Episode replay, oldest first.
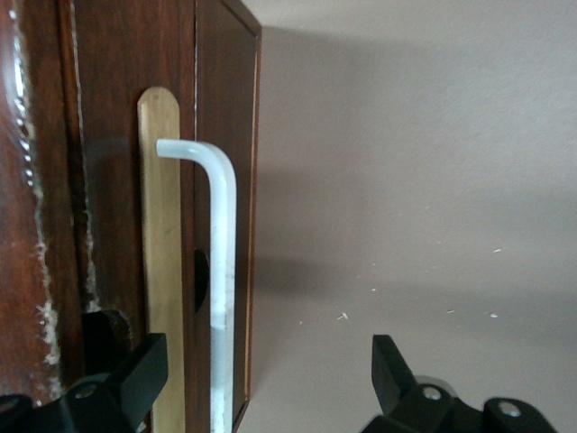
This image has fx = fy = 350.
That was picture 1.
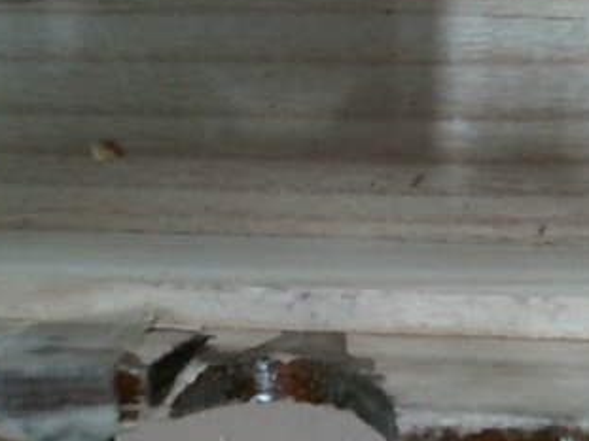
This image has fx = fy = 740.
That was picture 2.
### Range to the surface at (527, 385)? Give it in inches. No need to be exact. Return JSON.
{"answer_in": 4}

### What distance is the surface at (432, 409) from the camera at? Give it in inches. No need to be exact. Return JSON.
{"answer_in": 3}

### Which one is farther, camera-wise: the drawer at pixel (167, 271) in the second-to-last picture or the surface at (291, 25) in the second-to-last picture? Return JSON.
{"answer": "surface at (291, 25) in the second-to-last picture"}

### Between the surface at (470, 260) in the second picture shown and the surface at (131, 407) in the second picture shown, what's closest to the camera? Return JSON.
{"answer": "surface at (131, 407) in the second picture shown"}

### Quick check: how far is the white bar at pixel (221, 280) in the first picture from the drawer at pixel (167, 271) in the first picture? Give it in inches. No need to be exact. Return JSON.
{"answer_in": 1}

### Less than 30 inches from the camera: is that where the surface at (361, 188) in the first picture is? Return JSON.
{"answer": true}

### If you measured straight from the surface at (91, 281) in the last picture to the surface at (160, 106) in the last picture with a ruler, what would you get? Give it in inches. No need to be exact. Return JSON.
{"answer_in": 2}

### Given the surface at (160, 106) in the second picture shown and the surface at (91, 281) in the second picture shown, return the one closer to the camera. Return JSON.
{"answer": "surface at (91, 281) in the second picture shown"}

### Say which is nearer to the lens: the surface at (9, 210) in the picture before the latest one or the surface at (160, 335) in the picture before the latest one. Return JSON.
{"answer": "surface at (9, 210) in the picture before the latest one"}

